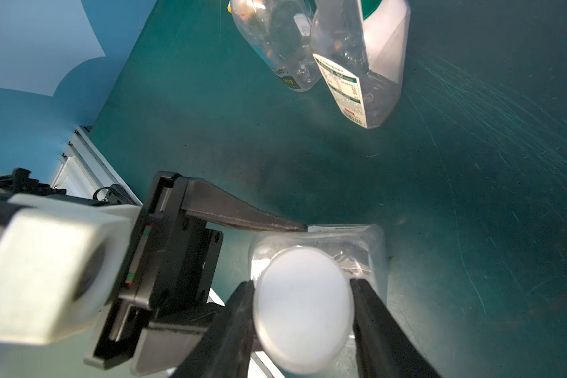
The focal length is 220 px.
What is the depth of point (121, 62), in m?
0.520
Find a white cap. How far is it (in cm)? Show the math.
Position in the image: (304, 299)
Endpoints: (253, 310), (353, 310)
Apparent size = 353 - 253 = 100 px
Physical size ≈ 3.6 cm
Depth = focal length · physical size / apparent size = 220 · 3.6 / 100 = 7.9 cm
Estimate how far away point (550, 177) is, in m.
0.202
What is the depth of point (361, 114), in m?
0.228
